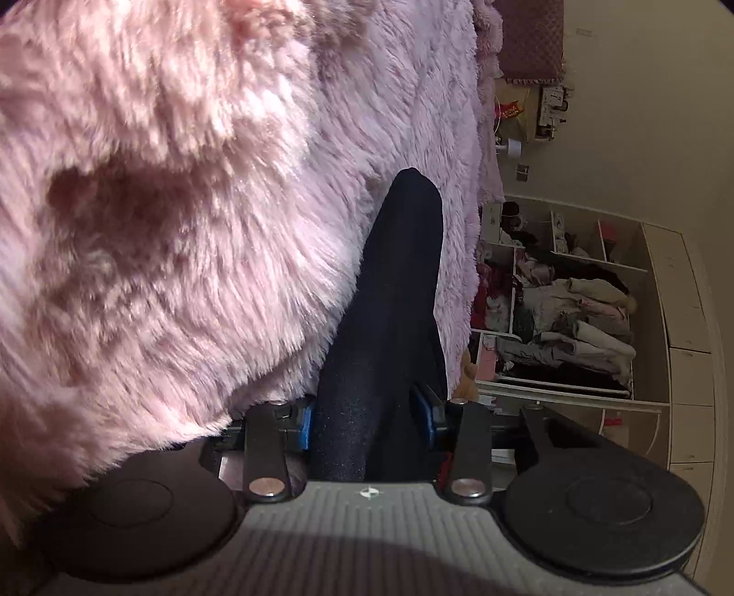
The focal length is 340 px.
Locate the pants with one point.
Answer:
(395, 298)

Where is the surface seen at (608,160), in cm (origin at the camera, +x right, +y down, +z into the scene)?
(182.8, -109.1, 194.6)

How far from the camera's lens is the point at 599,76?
145.0cm

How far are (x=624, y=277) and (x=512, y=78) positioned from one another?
1.776 meters

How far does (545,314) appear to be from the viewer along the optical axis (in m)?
2.162

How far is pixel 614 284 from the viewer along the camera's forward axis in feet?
6.973

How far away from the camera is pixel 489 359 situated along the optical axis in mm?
2106

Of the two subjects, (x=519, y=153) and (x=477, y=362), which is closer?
(x=519, y=153)

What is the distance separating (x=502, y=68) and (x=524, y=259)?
1.427 meters

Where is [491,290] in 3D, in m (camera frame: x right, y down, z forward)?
(0.893, -0.097, 2.338)

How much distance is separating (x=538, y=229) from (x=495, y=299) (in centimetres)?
92.8

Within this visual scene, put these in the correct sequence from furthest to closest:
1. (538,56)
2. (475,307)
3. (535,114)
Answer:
1. (475,307)
2. (535,114)
3. (538,56)

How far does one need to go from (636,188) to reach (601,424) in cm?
185.9

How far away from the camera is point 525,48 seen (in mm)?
1340

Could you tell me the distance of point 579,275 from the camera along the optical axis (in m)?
2.262

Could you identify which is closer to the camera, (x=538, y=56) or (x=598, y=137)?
(x=538, y=56)

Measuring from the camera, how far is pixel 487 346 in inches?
84.30

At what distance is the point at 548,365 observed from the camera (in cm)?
201.4
